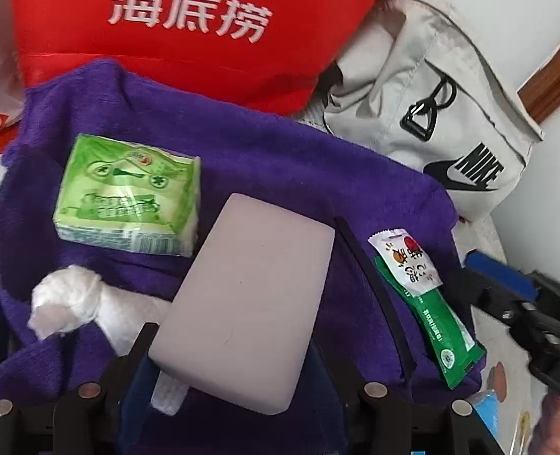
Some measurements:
Along the viewing direction, how far away is the point at (47, 346) (centimeters)? Tell me briefly.
I'd estimate 9.8 cm.
Distance of the point at (10, 70) from the lens (centimeters)? Tell me briefly.
Looks like 14.1 cm.
The point at (254, 397) vs the point at (101, 1): is the first one nearer the camera?
Yes
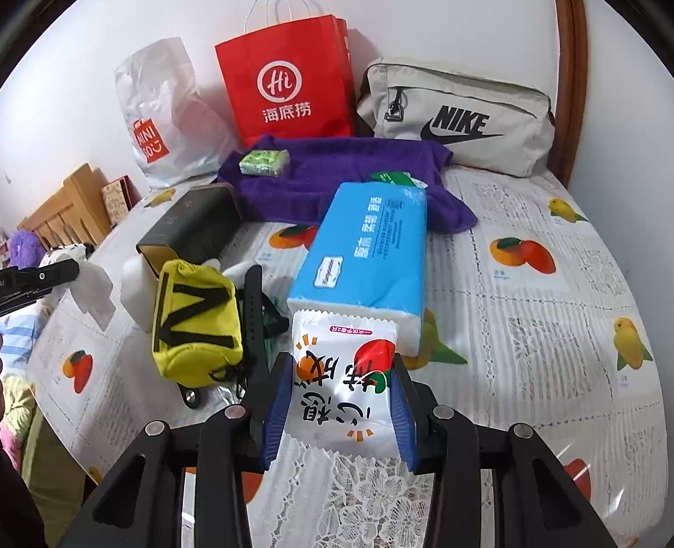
Along the viewing direction, how far away is the point at (544, 267) (centimeters)? Tell me briefly.
I'd estimate 23.3 cm.
Distance of the point at (287, 321) from the lens (centimeters)? Tell me briefly.
Looks like 21.5 cm.
The point at (436, 124) vs the point at (430, 196): is the first one nearer the camera?
No
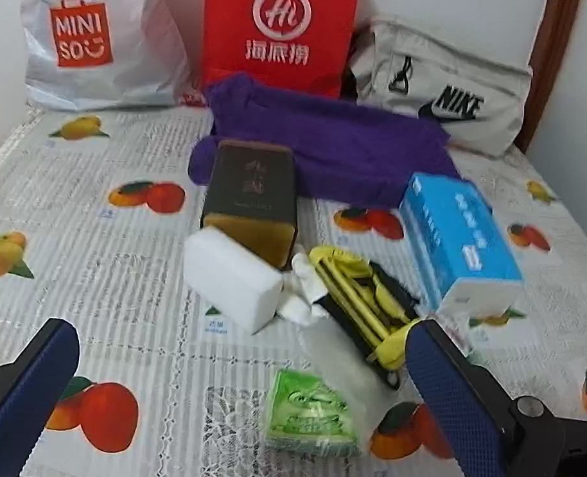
Along the viewing direction, how far away is the point at (245, 190) (centimeters)? Tell me briefly.
I'd estimate 33.7 cm.
Distance of the point at (266, 366) from the lens (centimeters)? Tell me briefly.
Looks like 28.8 cm.
The point at (532, 282) vs the point at (347, 91): is the first one nearer the camera?
Yes
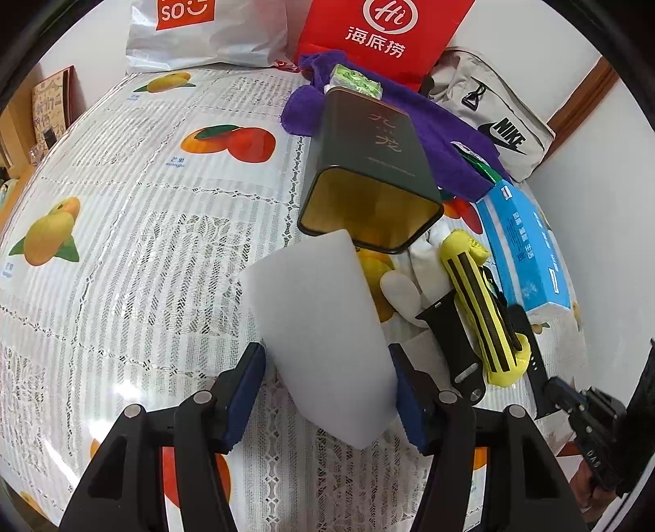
Along the viewing direction, how far away is the point at (206, 293) (centimeters)? Tell me briefly.
I'd estimate 12.8 cm.
Distance of the point at (277, 80) from the lens (centimeters)? Tell me briefly.
Looks like 25.3 cm.
The point at (332, 294) vs the point at (184, 190): is the first one nearer the camera?
Yes
